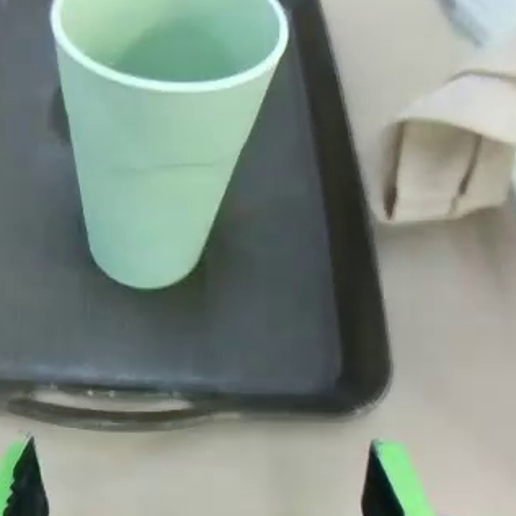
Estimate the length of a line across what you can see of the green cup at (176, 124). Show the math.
Actual span ≈ 7.6 cm
Edge pixels: (59, 77), (241, 151)
Span in the image = √((241 − 59)² + (151 − 77)²) = 196 px
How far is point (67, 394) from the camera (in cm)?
28.9
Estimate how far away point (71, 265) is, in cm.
32.5
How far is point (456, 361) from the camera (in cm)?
32.2
